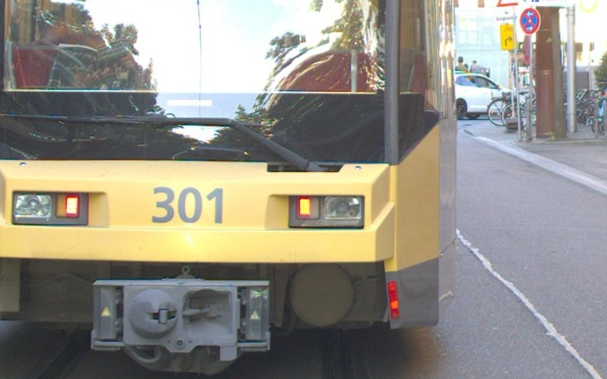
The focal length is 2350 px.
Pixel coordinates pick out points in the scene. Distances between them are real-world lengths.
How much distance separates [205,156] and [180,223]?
1.10ft

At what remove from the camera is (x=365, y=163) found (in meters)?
10.2

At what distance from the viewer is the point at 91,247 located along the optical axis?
9987 millimetres

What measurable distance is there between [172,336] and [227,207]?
648mm

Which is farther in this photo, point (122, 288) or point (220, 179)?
point (122, 288)

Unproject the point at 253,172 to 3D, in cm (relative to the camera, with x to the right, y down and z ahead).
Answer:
(-22, -7, 1019)

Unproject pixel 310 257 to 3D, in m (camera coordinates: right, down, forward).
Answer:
(0.03, 0.28, 9.95)

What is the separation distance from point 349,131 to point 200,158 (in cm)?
67

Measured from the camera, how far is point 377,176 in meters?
10.2

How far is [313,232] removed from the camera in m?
10.1

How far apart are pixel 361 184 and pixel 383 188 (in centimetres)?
11

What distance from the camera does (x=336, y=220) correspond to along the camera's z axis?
398 inches

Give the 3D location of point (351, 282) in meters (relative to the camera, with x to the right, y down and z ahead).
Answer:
(0.22, 0.42, 10.86)

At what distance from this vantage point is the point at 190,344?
9.67 m

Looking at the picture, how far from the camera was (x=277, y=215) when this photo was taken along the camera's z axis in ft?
32.8

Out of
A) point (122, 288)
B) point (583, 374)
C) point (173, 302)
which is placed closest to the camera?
point (173, 302)

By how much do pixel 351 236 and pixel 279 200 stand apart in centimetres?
37

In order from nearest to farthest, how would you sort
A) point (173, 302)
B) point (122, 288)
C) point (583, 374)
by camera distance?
point (173, 302) → point (122, 288) → point (583, 374)

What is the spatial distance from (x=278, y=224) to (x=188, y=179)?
0.44 metres

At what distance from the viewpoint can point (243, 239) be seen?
996 cm

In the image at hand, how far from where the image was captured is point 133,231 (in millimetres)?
9967

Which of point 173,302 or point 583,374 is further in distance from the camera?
point 583,374
